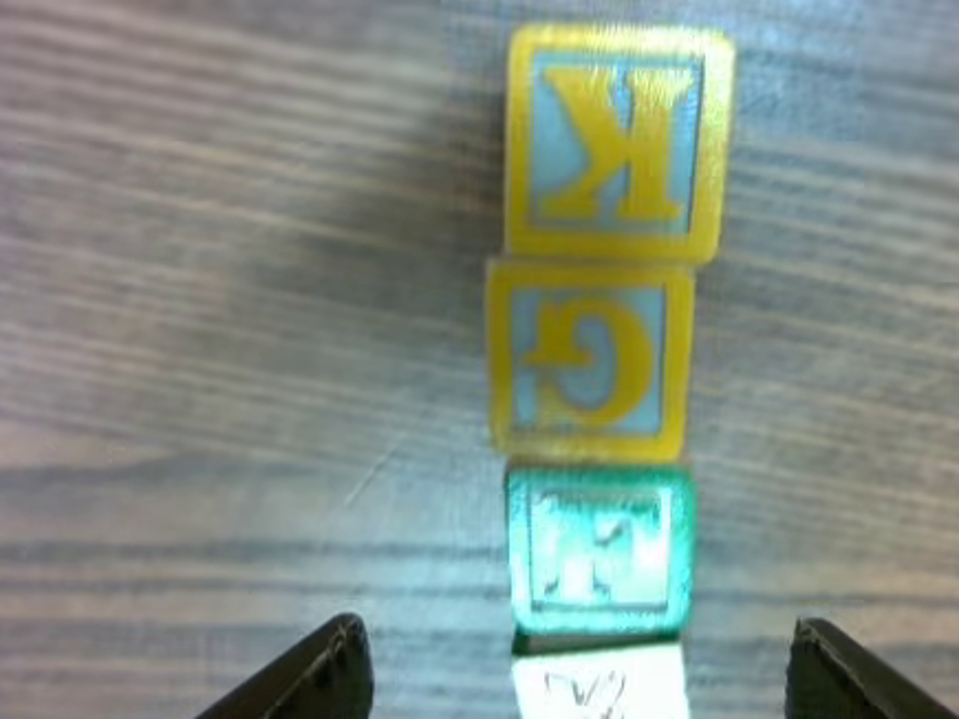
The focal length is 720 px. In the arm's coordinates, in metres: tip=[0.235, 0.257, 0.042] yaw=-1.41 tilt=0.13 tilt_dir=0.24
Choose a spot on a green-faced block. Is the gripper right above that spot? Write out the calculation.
Green-faced block: pixel (598, 519)
Spot straight below the gripper: (576, 574)
Offset right in the picture ~ 0.004 m
Offset up in the picture ~ 0.010 m
Picture right, in the arm's axes = (cos(yaw), sin(yaw)) = (cos(-1.41), sin(-1.41)) = (0.160, -0.987)
Picture up, in the arm's axes = (-sin(yaw), cos(yaw)) = (0.987, 0.160)
Move = offset right * picture right + offset up * picture up = 0.004 * (0.160, -0.987) + 0.010 * (0.987, 0.160) = (0.011, -0.002) m
Target = tip + move = (0.235, 0.257) + (0.011, -0.002) = (0.246, 0.255) m
Distance to move = sqrt(0.011**2 + (-0.002)**2) = 0.011 m
Lined up (within 0.02 m)? 0.011 < 0.02, so yes
